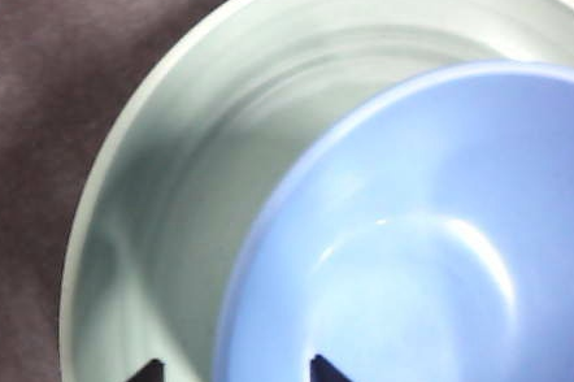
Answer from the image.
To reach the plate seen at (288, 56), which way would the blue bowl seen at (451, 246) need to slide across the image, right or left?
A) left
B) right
A)
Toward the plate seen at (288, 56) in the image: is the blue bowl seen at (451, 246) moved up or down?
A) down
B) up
B)
